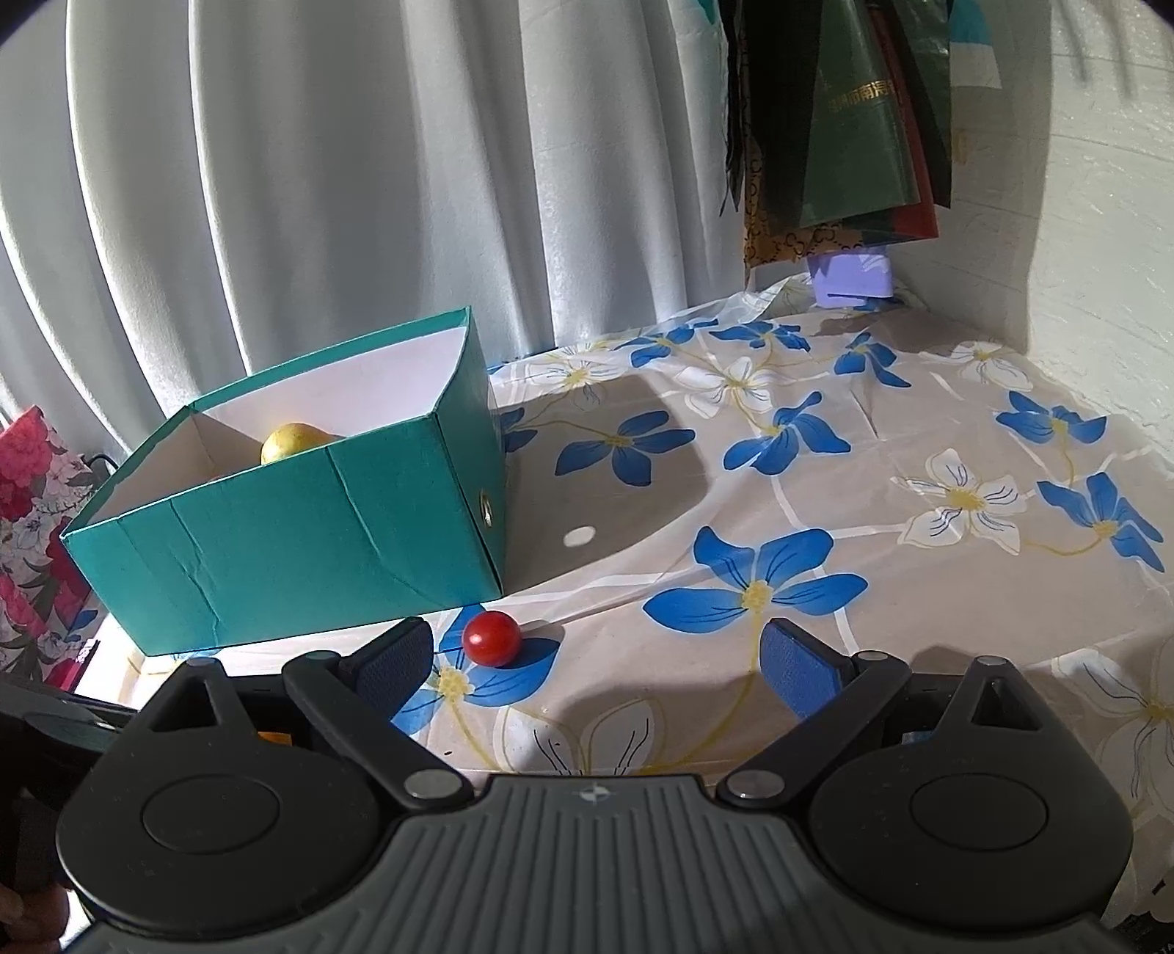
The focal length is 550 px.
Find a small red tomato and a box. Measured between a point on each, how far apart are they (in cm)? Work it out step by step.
Small red tomato: pixel (491, 641), depth ~ 23.9 cm
Box: pixel (205, 548), depth ~ 24.0 cm
Offset across the image ~ 16.6 cm
Depth offset = 24.0 - 23.9 = 0.1 cm
Distance = sqrt(offset across the image**2 + depth offset**2) = sqrt(16.6**2 + 0.1**2) = 16.6 cm
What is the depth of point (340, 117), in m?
0.402
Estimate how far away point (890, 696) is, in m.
0.072
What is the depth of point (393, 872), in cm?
4.1
